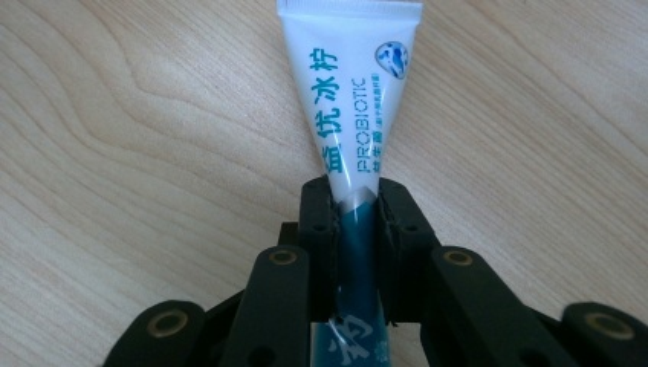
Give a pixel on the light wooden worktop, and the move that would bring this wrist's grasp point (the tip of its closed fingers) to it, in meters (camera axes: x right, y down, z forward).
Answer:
(138, 153), offset (-0.078, -0.020, 0.011)

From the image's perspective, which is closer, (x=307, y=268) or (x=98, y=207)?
(x=307, y=268)

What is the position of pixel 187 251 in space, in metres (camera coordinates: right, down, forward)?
(-0.050, 0.025, 0.121)

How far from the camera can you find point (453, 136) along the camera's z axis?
12.6 centimetres

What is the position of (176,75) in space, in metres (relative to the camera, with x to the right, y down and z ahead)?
(-0.055, -0.041, 0.125)

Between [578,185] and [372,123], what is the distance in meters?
0.09

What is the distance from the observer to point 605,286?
0.12 m

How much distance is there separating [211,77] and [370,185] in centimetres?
7.7

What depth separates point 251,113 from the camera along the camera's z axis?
12.5 cm

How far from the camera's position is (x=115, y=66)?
0.409 ft

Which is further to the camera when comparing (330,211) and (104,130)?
(104,130)

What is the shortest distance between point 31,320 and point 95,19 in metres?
0.11

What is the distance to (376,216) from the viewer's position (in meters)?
0.09

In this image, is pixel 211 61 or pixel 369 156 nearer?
pixel 369 156

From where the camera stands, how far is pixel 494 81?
0.418 feet

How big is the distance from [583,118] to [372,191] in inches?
3.87

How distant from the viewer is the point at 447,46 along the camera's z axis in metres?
0.13

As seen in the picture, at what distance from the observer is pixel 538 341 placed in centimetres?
4.9
